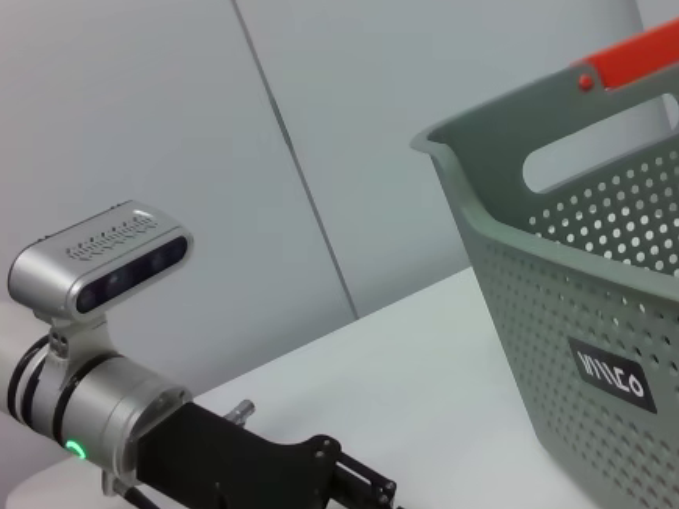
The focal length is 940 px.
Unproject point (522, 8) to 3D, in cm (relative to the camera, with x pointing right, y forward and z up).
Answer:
(17.3, 87.9, 23.3)

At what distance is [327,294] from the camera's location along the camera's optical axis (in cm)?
89.4

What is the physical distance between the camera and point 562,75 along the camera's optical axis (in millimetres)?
552

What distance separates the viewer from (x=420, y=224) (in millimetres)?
903

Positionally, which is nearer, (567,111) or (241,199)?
(567,111)

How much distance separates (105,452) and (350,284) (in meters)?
0.43

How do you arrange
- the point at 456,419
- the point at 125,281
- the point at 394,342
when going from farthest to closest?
the point at 394,342, the point at 456,419, the point at 125,281

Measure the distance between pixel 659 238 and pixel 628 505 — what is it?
0.677 feet

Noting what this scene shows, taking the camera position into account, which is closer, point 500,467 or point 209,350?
point 500,467

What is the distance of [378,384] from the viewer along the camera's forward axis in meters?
0.72

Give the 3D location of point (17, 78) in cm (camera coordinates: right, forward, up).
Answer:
(-25.9, 78.0, 14.3)

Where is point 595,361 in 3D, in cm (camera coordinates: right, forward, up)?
(10.8, 39.5, -4.5)

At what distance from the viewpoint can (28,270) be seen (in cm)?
49.1

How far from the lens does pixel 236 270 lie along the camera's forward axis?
86.6 cm

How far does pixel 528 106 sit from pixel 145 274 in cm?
23.7

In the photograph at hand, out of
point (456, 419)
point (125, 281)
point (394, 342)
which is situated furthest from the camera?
point (394, 342)

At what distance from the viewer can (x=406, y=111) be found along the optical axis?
0.87 m

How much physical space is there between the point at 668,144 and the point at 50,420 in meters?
0.39

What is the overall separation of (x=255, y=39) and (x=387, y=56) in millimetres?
123

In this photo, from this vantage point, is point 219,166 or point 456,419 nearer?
point 456,419

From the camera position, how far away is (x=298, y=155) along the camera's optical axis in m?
0.86

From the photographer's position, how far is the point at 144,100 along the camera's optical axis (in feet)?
2.66

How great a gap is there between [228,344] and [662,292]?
61.1 cm
